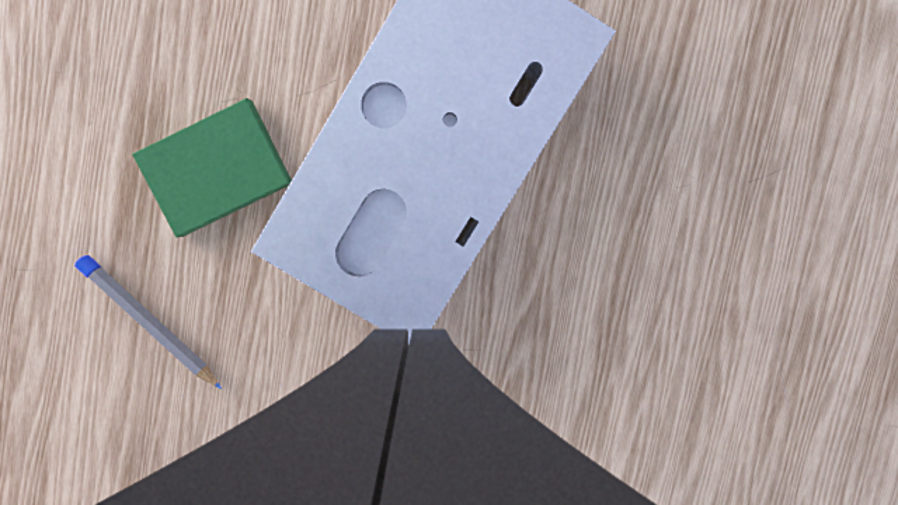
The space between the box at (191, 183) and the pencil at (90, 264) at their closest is 44 millimetres.
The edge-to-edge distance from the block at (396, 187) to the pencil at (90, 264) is 76 millimetres.
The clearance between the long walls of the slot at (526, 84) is 8 millimetres.
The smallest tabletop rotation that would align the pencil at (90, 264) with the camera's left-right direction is 45°.
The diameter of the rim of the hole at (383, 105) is 23 millimetres.
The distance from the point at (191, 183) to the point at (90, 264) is 75 millimetres.
